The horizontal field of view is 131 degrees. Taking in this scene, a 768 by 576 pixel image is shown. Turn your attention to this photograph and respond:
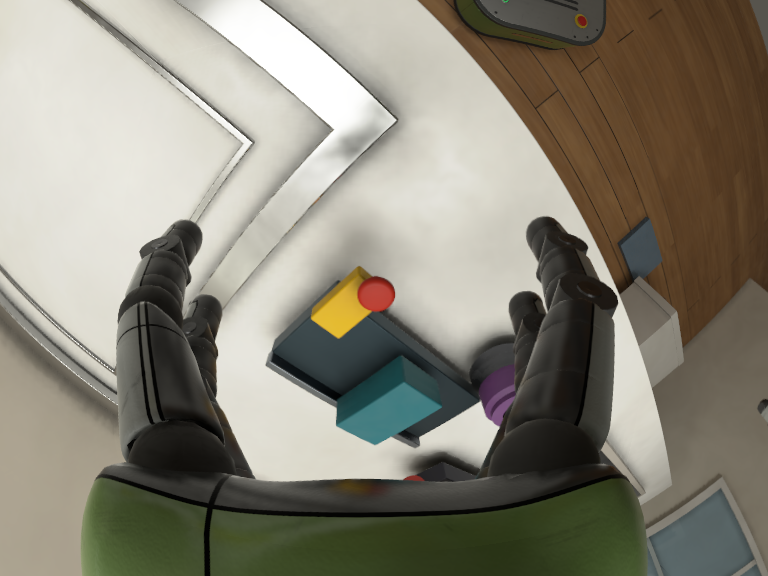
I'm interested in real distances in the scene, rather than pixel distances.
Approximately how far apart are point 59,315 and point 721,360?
318.1cm

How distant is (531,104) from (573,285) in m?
1.257

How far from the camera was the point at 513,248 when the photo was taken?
0.998 feet

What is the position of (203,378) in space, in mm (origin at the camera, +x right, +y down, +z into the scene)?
(-59, 29, 96)

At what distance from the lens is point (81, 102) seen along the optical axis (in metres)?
0.191

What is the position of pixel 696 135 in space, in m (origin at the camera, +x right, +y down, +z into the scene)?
(1.559, -0.761, 1.033)

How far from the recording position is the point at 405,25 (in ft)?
0.649

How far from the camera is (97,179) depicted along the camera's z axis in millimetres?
234

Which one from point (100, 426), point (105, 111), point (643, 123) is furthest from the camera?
point (643, 123)

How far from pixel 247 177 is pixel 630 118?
5.000 feet

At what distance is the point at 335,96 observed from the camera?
0.209 meters

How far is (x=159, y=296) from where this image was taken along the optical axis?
7.3 centimetres

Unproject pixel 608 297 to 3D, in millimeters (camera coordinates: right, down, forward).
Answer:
(58, 2, 73)

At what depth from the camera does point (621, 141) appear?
42.66 inches

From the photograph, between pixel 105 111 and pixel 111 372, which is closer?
pixel 105 111

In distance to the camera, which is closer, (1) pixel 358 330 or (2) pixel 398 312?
(1) pixel 358 330

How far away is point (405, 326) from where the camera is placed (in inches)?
13.62

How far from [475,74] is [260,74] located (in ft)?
0.547

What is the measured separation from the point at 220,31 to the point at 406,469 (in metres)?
0.622

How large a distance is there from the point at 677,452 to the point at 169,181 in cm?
277.0

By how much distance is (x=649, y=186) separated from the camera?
1189 millimetres

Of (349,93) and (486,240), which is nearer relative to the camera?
(349,93)

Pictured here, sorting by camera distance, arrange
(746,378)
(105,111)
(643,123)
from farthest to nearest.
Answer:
(746,378)
(643,123)
(105,111)
